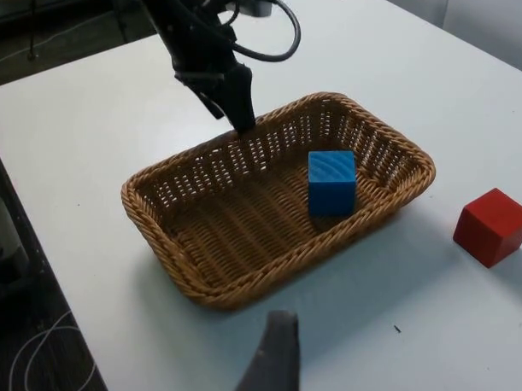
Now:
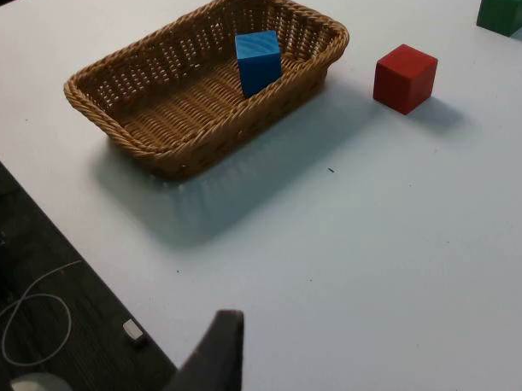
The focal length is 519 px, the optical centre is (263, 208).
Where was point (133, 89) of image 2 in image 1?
[193, 190]
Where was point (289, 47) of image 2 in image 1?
[364, 162]
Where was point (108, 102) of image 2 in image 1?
[165, 203]
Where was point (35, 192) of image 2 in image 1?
[74, 299]
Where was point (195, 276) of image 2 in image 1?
out of view
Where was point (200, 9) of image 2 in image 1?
[275, 112]
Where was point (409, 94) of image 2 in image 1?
[497, 251]
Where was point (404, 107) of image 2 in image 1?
[488, 261]
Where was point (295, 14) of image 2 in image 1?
[376, 133]
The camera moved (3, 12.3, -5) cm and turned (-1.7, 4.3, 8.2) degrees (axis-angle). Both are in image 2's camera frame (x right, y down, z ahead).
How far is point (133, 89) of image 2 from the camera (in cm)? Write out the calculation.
Same point in image 1: (193, 190)
Lens distortion: small
Without the rotation = (193, 190) rotated by (1.7, -4.3, -8.2) degrees = (150, 187)
Parallax in y = 187 − 89 = 98 px
Pixels from centre = 187 − 208 = -21 px
Depth = (focal length × move down − pixels from centre × move ahead) / parallax = (519 × 12.3 − (-21) × (-5)) / 98 = (6383.7 − 105) / 98 = 6278.7 / 98 = 64.1 cm
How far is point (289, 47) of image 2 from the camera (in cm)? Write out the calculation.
Same point in image 1: (364, 162)
Lens distortion: small
Without the rotation = (364, 162) rotated by (1.7, -4.3, -8.2) degrees = (316, 136)
Parallax in y = 136 − 47 = 89 px
Pixels from centre = 136 − 208 = -72 px
Depth = (focal length × move down − pixels from centre × move ahead) / parallax = (519 × 12.3 − (-72) × (-5)) / 89 = (6383.7 − 360) / 89 = 6023.7 / 89 = 67.7 cm
